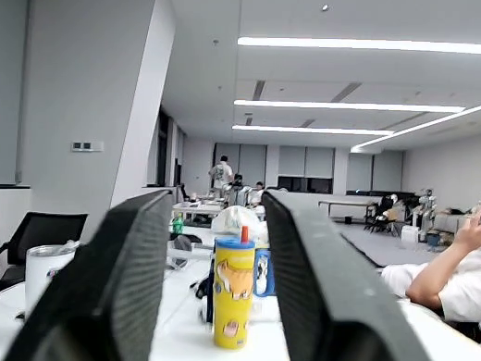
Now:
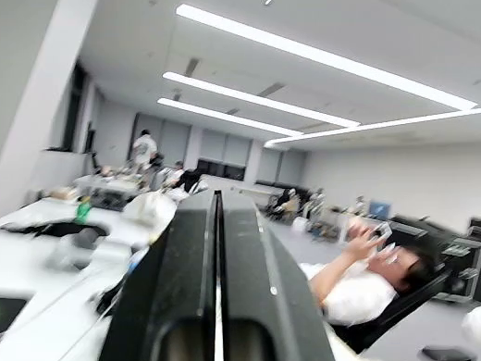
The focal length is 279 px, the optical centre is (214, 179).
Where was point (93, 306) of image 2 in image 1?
[194, 291]
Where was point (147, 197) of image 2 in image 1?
[230, 210]
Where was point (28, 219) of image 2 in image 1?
hidden
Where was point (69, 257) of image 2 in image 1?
[171, 257]
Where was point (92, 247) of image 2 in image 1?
[188, 250]
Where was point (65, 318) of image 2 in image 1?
[171, 299]
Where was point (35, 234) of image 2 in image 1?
hidden
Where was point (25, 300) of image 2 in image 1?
hidden
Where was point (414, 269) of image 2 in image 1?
out of view
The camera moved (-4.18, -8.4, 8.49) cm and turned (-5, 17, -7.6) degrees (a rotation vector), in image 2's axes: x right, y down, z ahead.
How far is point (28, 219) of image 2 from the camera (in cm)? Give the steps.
Same point in image 1: hidden, so can't triangulate
Estimated depth ~ 126.0 cm
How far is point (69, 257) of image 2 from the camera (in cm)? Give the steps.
Same point in image 1: (171, 257)
Lens distortion: small
Without the rotation = (171, 257) rotated by (5, -17, 7.6) degrees = (72, 225)
Parallax in y = 225 - 257 = -32 px
Pixels from centre = 225 - 179 = 46 px
Depth = (focal length * move down - pixels from centre * move ahead) / parallax = (279 * (-8.4) - 46 * 8.49) / (-32) = (-2343.6 - 390.54) / (-32) = -2734.14 / (-32) = 85.4 cm
